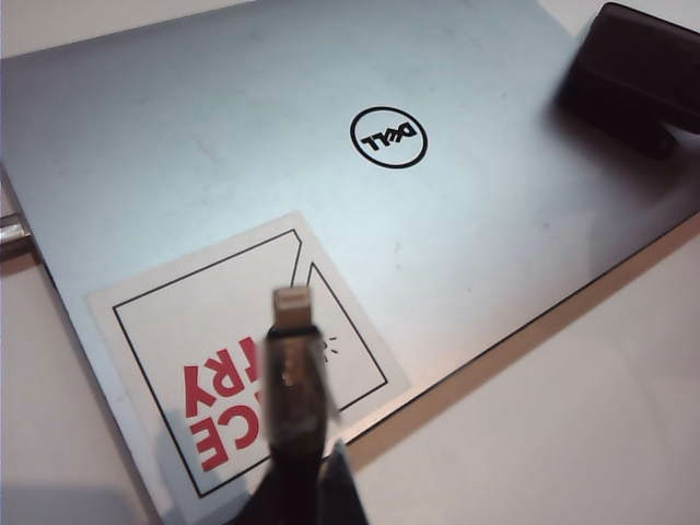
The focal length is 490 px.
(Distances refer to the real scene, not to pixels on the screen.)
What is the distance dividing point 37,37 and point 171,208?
0.479ft

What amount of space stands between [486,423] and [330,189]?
12.4 centimetres

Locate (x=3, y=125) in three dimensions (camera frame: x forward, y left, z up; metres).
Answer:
(0.215, 0.154, 0.060)

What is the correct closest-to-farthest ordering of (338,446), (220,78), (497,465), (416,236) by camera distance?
(338,446), (497,465), (416,236), (220,78)

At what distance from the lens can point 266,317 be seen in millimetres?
196

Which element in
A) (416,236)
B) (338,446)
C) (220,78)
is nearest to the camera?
(338,446)

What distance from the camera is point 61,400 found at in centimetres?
18.6

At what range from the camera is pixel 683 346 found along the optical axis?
24.5cm

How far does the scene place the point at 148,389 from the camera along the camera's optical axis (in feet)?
0.576

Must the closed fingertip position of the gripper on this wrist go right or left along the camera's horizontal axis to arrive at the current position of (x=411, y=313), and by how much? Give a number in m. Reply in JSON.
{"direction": "right", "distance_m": 0.031}

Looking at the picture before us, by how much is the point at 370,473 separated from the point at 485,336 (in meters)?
0.073

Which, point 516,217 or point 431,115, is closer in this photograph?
point 516,217

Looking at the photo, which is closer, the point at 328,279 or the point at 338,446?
the point at 338,446

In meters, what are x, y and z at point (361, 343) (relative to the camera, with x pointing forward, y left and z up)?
(0.199, -0.001, -0.032)

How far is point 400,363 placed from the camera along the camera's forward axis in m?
0.198

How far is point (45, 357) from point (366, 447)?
0.129 metres

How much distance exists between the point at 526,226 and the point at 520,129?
0.064m

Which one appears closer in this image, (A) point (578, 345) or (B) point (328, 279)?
(B) point (328, 279)

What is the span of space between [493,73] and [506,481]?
21.9 centimetres

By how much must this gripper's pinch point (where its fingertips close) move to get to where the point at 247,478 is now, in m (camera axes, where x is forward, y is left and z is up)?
(0.074, 0.028, -0.035)

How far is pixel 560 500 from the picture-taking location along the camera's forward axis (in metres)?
0.200

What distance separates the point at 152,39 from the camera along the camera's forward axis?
25.4cm

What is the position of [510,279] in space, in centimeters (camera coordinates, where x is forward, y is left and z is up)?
(22.6, -6.9, -0.7)

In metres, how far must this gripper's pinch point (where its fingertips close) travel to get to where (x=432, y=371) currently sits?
0.111

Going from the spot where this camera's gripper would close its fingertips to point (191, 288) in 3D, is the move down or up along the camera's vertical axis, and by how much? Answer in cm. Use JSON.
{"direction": "up", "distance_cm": 2.8}

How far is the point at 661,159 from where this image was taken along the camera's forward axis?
282mm

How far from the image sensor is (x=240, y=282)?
20.1 centimetres
